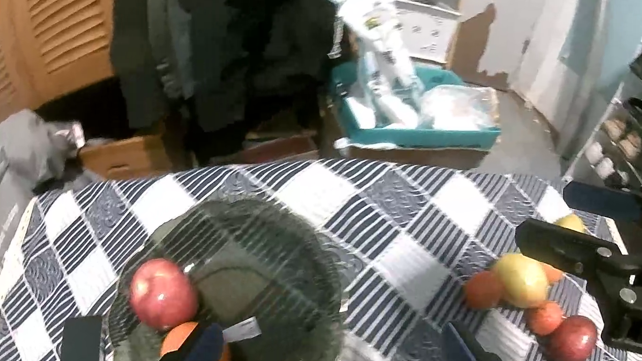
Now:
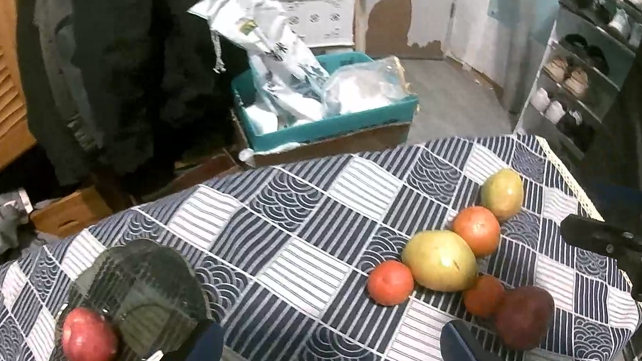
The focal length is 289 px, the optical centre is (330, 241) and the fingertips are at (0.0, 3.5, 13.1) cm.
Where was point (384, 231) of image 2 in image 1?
[475, 245]
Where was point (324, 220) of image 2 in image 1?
[428, 223]
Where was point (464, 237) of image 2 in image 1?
[541, 265]
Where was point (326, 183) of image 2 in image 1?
[433, 190]
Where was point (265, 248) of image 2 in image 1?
[379, 237]
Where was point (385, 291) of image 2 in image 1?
[478, 298]
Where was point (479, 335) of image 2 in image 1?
[536, 351]
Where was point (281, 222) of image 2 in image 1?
[393, 216]
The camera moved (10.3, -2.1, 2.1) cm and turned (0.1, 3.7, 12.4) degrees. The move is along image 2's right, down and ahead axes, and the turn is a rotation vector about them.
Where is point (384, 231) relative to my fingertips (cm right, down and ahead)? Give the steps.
In image 1: (475, 245)
Lens distortion: too large to triangulate
Depth ≈ 34.3 cm
Right of the camera = (x - centre x) · depth / focal length = (384 - 330) · 34.3 / 289 = 6.4 cm
Down from the camera = (y - centre y) · depth / focal length = (231 - 241) · 34.3 / 289 = -1.2 cm
From the fingertips = (right, down, depth) - fingertips = (6.4, -1.2, 34.3) - (0.0, 3.5, 13.1) = (6.4, -4.7, 21.2) cm
Between the fingers? no
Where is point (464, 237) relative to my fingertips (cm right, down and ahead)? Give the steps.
In image 1: (541, 265)
Lens distortion: too large to triangulate
Depth ≈ 29.9 cm
Right of the camera ≈ 15.1 cm
Down from the camera ≈ -0.4 cm
From the fingertips = (right, down, depth) - fingertips = (15.1, -0.4, 29.9) - (0.0, 3.5, 13.1) = (15.1, -3.9, 16.8) cm
Between the fingers? no
